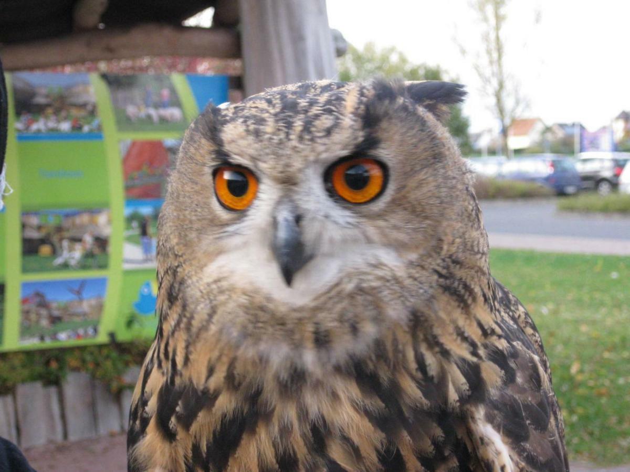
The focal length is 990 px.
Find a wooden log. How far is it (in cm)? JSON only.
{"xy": [79, 406], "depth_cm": 442.6}
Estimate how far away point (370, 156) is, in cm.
233.4
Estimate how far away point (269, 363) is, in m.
2.39
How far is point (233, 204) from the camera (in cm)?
235.7
